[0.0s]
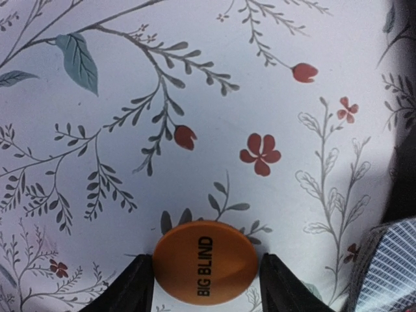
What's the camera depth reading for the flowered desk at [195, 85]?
Approximately 3.3 inches.
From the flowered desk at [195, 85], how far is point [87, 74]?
approx 1.9 inches
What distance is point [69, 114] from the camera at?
Roughly 3.4 inches from the viewpoint.
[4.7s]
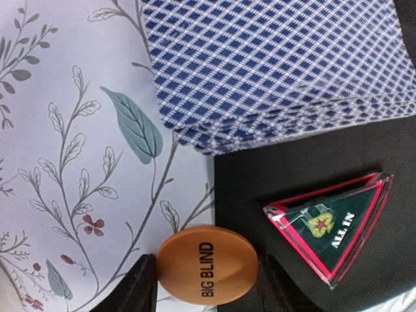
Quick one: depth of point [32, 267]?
The depth is 3.8 inches.
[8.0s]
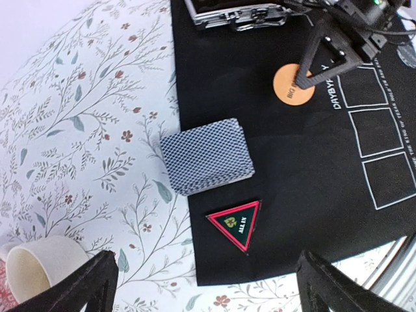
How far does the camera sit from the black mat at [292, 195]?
That's 10.1 inches.
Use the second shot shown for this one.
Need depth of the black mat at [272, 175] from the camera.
Around 3.4 inches.
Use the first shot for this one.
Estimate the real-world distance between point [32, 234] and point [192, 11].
Straight line: 5.7 inches.
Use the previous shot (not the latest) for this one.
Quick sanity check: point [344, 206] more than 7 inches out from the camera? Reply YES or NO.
NO.
